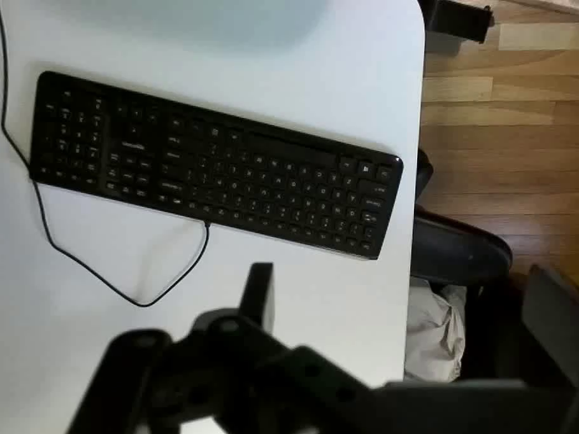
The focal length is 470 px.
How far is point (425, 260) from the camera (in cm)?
67.9
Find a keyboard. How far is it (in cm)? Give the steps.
Position in the image: (136, 148)
Endpoints: (33, 124), (391, 210)
Size in pixels = √((391 − 33)² + (210 − 124)²) = 368 px
True size ≈ 44.9 cm
Distance from the camera = focal length × true size ÷ size in pixels = 470 × 44.9 ÷ 368 = 57.3 cm
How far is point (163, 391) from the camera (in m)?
0.100
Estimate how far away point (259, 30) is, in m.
0.543
